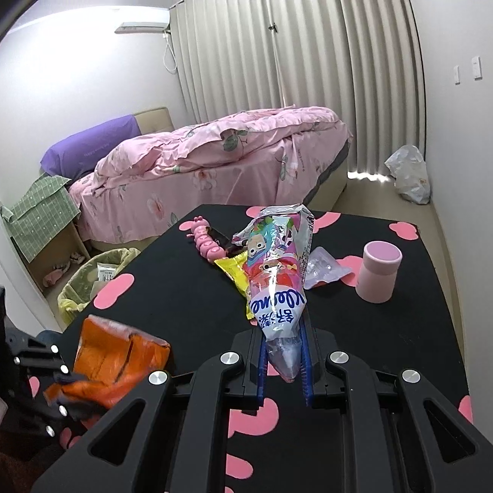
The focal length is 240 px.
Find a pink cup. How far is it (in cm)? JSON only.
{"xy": [377, 271], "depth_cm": 26.2}
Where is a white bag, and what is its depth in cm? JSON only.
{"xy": [410, 175], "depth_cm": 150.1}
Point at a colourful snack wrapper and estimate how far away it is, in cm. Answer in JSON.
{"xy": [278, 273], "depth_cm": 11.1}
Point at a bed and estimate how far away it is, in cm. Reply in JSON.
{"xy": [213, 163], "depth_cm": 62.7}
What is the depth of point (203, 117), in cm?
244.4
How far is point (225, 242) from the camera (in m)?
0.39
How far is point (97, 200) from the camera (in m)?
1.07
